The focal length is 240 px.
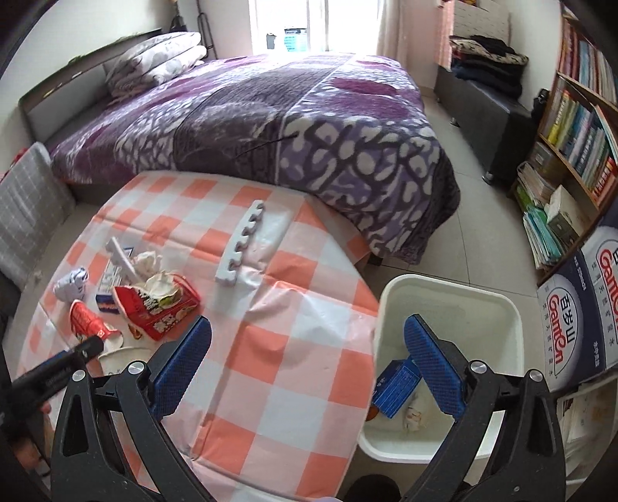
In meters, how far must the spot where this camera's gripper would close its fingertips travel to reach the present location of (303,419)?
0.134

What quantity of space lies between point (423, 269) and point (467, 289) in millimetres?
344

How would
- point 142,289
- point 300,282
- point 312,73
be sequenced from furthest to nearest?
1. point 312,73
2. point 300,282
3. point 142,289

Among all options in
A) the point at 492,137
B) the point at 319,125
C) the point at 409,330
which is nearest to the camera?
the point at 409,330

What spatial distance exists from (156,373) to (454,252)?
0.743 metres

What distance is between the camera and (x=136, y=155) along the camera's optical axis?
1.541ft

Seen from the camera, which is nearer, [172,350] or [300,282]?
[172,350]

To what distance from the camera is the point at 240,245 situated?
0.300 metres

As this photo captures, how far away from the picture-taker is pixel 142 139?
44.7cm

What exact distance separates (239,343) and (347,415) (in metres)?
0.134

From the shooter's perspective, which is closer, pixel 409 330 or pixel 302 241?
pixel 409 330

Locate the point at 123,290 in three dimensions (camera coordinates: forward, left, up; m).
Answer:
(0.194, 0.196, -0.041)

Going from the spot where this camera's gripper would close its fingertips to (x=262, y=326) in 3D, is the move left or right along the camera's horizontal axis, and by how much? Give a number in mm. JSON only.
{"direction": "left", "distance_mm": 51}

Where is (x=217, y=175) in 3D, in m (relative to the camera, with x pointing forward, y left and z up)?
(0.419, 0.177, 0.147)

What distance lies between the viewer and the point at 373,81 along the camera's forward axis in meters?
0.557

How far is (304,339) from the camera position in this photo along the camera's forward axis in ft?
0.774

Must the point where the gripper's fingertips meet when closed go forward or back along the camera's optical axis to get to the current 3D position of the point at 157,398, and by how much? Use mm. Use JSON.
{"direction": "back", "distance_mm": 74}

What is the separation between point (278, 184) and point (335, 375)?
1.084ft

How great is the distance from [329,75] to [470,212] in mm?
682

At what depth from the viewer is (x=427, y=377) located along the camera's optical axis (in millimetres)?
80

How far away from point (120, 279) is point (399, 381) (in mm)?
492

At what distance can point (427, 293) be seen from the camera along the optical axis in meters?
0.282

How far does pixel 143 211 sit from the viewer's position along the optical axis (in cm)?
35.9

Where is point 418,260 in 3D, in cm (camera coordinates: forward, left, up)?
(44.6, -22.0, -1.7)

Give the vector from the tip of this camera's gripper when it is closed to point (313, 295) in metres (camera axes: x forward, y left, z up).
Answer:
(0.147, -0.004, -0.015)

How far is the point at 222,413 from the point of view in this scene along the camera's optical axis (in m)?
0.189

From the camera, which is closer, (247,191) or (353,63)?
(247,191)
